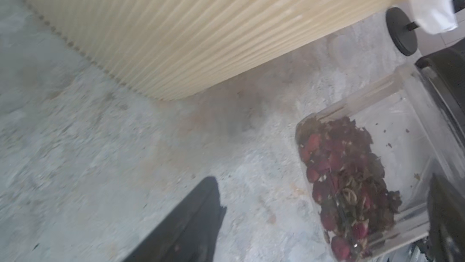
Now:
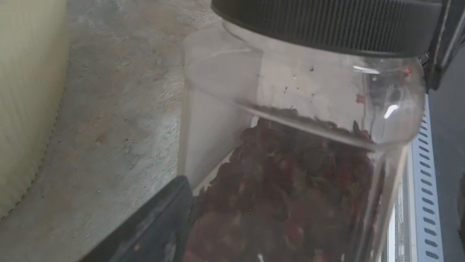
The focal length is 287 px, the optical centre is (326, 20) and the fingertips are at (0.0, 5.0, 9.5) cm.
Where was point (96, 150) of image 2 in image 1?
[234, 99]
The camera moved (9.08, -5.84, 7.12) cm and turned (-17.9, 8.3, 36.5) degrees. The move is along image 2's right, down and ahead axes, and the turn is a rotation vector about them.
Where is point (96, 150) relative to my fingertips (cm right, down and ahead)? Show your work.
In image 1: (234, 99)
Lens distortion: small
With the camera's turn undone = (234, 99) rotated by (17.9, -8.3, -36.5) degrees = (234, 65)
Parallax in x = 234 - 96 = 138 px
Pixels from centre = 234 - 326 = -92 px
Depth = (focal length * move right - pixels from centre * move ahead) / parallax = (287 * 9.08 - (-92) * 7.12) / 138 = (2605.96 - (-655.04)) / 138 = 3261 / 138 = 23.6 cm
Right of the camera ≈ -18.9 cm
Down from the camera ≈ 9.9 cm
Offset = (right, down, depth) - fingertips = (-18.9, 9.9, 23.6) - (0.0, 5.0, 9.5) = (-18.9, 4.9, 14.1) cm
Between the fingers? no
